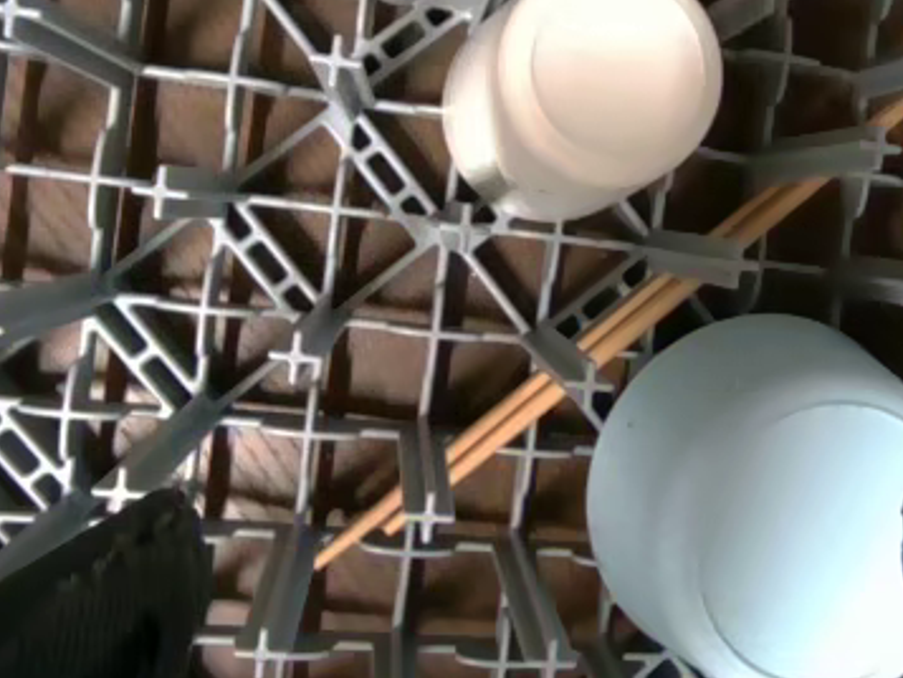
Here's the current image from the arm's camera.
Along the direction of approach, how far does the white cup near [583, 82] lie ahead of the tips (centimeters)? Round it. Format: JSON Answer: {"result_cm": 13}
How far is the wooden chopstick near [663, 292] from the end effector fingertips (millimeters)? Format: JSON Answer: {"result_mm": 201}
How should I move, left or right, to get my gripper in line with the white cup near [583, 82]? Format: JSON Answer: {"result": "right"}
